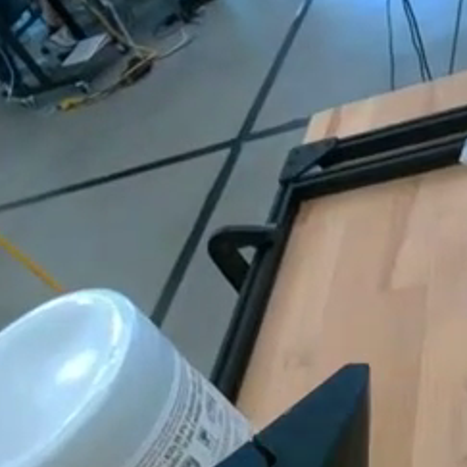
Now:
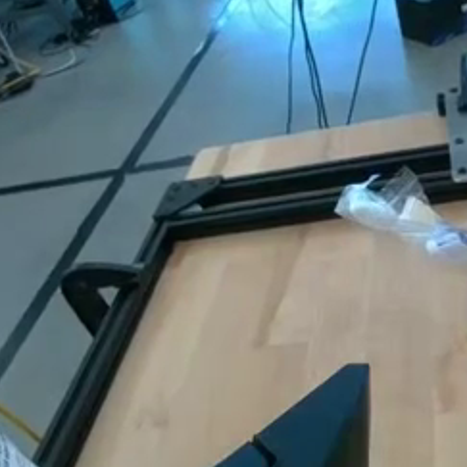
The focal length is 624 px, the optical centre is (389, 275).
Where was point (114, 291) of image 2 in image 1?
[252, 250]
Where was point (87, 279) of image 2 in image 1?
[228, 241]
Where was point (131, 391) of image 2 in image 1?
[277, 335]
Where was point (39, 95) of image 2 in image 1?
[158, 76]
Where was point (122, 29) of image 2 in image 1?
[225, 3]
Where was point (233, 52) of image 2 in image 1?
[332, 12]
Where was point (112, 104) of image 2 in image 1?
[224, 77]
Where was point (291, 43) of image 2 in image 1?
out of view
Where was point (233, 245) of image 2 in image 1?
[352, 200]
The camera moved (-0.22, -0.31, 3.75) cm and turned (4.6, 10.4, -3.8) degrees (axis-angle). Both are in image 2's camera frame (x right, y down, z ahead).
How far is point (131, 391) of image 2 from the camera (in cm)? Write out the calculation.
In image 1: (277, 335)
Lens distortion: small
Corrected for the turn = (277, 335) rotated by (-4.6, -10.4, 3.8) degrees = (147, 379)
Shift in x = 147 - 131 = 16 px
Pixels from centre = 147 - 389 = -242 px
Depth = (focal length · move right - pixels from centre · move ahead) / shift = (624 · (-0.22) - (-242) · 3.75) / 16 = (-137.28 - (-907.5)) / 16 = 770.22 / 16 = 48.1 cm
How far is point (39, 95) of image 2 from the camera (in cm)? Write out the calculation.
In image 1: (158, 76)
Lens distortion: small
Corrected for the turn = (158, 76) rotated by (-4.6, -10.4, 3.8) degrees = (40, 96)
Shift in x = 40 - 39 = 1 px, too small to triangulate
Depth ≈ 359.8 cm
